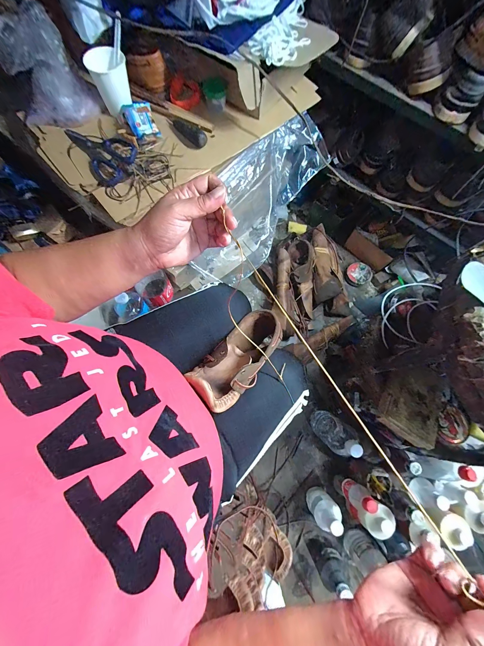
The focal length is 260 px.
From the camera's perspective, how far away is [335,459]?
77.9 cm

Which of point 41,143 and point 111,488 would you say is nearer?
point 111,488

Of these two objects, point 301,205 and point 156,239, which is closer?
point 156,239

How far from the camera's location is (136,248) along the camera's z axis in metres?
0.29

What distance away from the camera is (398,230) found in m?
0.86

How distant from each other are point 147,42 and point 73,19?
15.2cm

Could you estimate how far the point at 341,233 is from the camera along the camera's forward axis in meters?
0.94

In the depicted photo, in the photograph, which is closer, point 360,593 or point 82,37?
point 360,593

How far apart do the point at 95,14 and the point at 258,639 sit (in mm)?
897

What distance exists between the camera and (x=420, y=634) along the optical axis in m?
0.20

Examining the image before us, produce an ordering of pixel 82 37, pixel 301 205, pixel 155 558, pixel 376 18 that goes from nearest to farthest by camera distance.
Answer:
pixel 155 558 < pixel 376 18 < pixel 82 37 < pixel 301 205

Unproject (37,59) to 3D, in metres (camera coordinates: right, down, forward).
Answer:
(-0.356, -0.458, 0.448)

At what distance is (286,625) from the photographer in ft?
0.80

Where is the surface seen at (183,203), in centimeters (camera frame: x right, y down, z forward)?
(-6.3, -12.8, 27.7)

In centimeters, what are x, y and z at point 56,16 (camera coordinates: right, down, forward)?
(-36.2, -59.6, 50.1)

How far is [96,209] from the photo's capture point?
51.0 cm

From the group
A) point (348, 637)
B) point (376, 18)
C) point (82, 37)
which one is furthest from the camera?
point (82, 37)

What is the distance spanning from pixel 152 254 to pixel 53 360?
0.15 metres

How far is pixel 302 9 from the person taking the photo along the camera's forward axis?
523 mm

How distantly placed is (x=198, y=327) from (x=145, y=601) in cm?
38.4

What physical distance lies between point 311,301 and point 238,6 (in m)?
0.69

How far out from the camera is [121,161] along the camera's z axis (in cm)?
49.6

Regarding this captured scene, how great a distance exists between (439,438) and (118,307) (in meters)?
0.82
